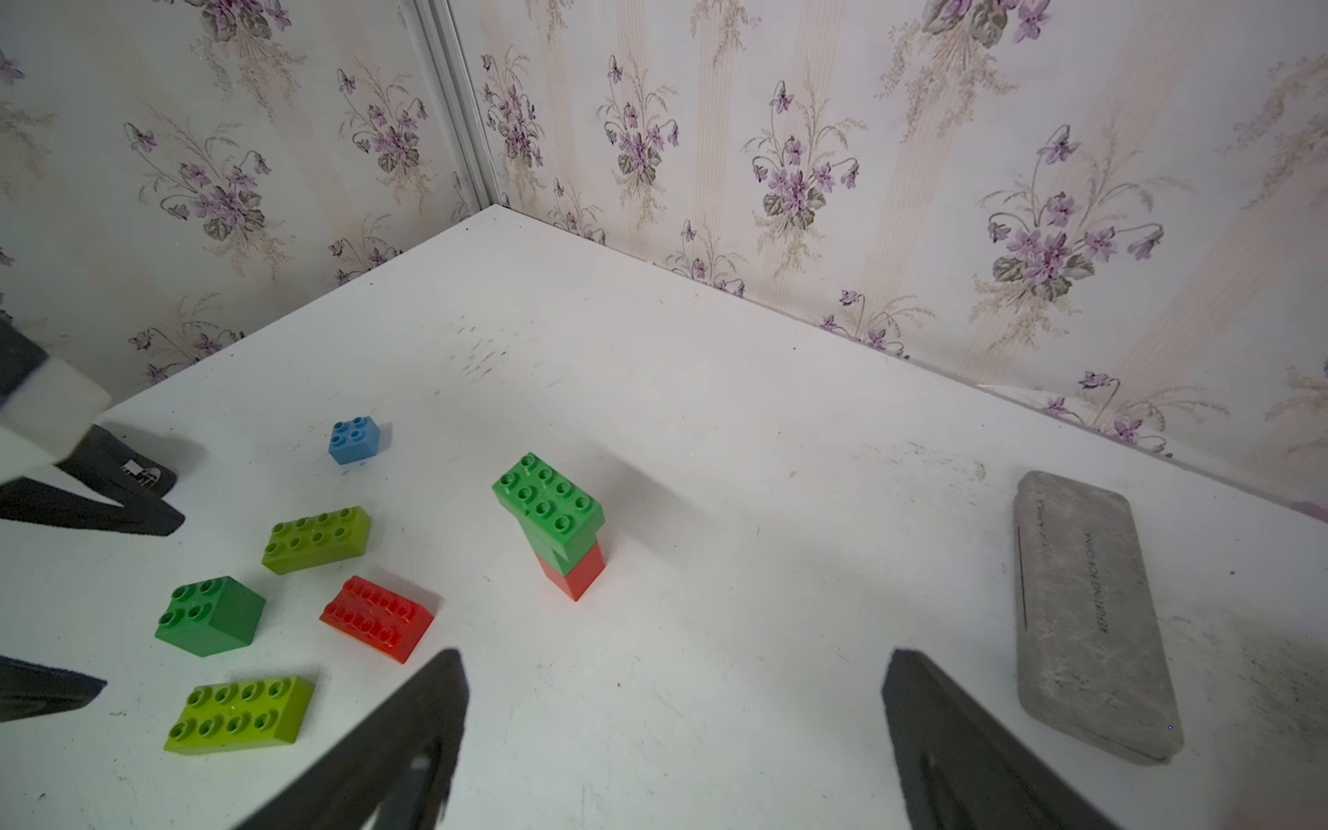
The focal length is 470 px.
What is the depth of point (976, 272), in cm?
43.9
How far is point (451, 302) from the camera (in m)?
0.591
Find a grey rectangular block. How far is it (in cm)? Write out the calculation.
Position in the image: (1093, 611)
Endpoints: (1017, 635), (1153, 605)
Size in the image = √((1153 - 1017)² + (635 - 605)²) = 139 px
Real size ≈ 8.3 cm
Distance from the camera = focal length · real size / size in the image = 470 · 8.3 / 139 = 28.1 cm
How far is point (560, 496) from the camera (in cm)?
27.8
